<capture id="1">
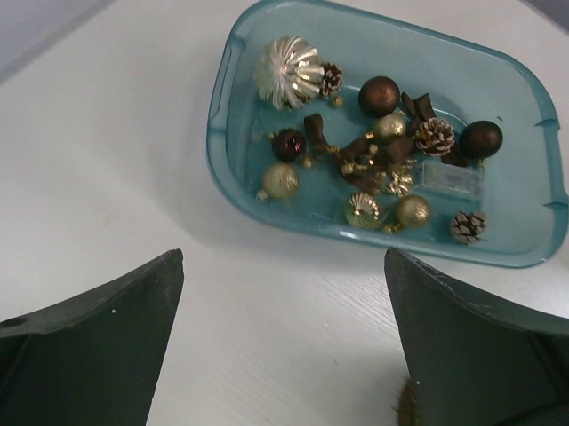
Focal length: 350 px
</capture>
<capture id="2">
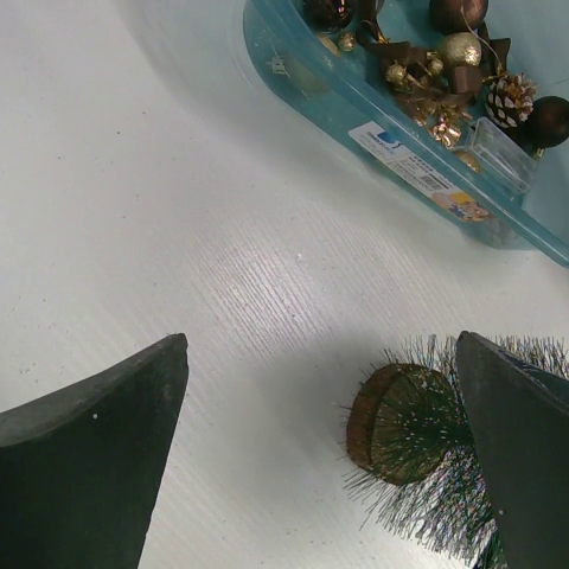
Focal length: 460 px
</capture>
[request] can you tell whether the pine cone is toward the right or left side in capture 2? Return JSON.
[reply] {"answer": "right"}
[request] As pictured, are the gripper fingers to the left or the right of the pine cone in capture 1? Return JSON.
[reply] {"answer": "left"}
